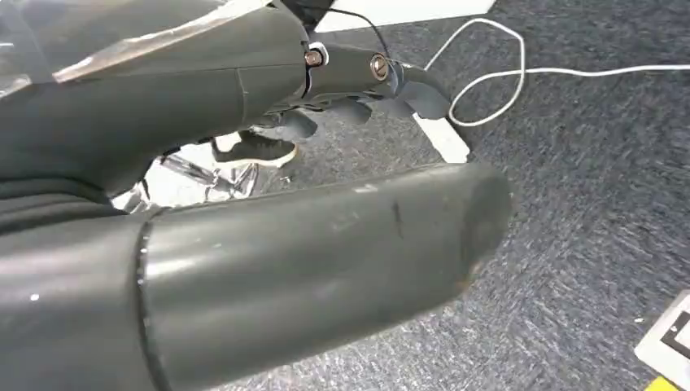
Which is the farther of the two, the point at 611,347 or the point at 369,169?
the point at 369,169

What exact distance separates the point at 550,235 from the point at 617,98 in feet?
0.82

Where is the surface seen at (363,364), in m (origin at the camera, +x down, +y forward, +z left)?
(0.318, 0.662, -0.023)

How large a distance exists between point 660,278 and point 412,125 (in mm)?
514

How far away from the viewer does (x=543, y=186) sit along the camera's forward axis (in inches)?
23.01

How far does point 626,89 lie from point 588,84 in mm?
56

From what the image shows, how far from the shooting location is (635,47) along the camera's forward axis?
573mm

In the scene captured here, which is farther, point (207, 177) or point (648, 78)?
point (207, 177)

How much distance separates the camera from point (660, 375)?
0.42 m

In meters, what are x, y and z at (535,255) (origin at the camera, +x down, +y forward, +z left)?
(0.093, 0.556, -0.296)

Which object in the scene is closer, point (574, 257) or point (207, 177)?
point (574, 257)

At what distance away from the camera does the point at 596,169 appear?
0.55m

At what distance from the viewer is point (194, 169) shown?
990 millimetres

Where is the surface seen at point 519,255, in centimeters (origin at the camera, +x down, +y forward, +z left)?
(9.5, 57.0, -27.6)

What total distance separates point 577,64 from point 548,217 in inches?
11.48

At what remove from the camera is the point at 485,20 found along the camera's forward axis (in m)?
0.78

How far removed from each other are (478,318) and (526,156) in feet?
0.97

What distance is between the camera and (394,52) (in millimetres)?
920

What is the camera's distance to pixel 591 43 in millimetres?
618

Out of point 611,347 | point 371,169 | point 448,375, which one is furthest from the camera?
point 371,169

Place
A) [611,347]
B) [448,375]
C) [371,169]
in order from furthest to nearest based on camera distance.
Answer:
[371,169] → [448,375] → [611,347]

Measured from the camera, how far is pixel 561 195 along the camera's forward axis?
1.850 ft

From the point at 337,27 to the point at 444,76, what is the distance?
1.637ft
